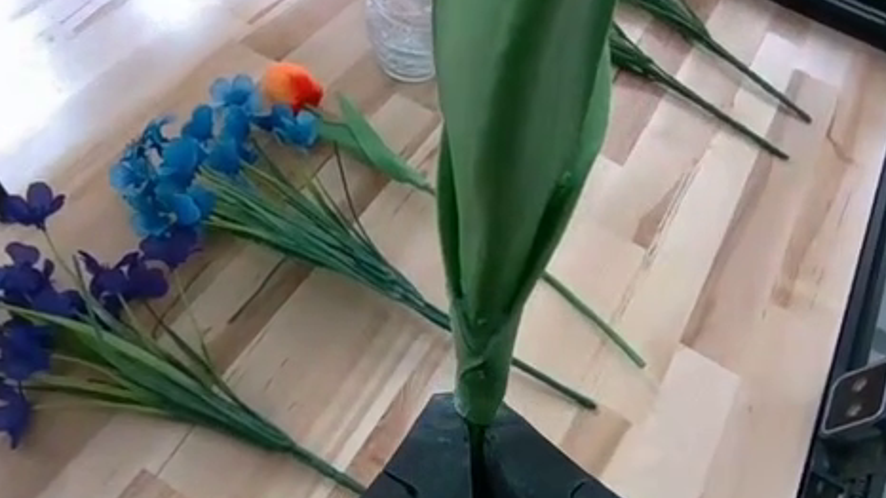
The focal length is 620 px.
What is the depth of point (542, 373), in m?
0.374
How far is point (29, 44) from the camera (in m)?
0.449
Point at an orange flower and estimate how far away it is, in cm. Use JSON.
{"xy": [289, 86], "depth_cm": 42.4}
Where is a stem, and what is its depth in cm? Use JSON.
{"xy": [624, 346], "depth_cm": 38.7}
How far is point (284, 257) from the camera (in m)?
0.385
